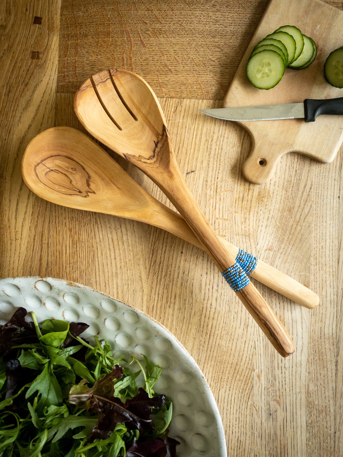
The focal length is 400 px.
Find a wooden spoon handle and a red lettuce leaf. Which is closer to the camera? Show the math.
Wooden spoon handle: pixel (220, 255), depth ≈ 36.3 cm
Red lettuce leaf: pixel (115, 405), depth ≈ 31.5 cm
Comparison: 31.5 < 36.3
Answer: red lettuce leaf
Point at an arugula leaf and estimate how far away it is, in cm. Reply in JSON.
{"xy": [69, 425], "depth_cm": 31.5}
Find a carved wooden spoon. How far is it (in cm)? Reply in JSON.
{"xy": [120, 195], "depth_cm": 39.4}
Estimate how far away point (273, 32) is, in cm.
40.5
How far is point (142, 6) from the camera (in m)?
0.42
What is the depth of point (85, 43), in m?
0.42
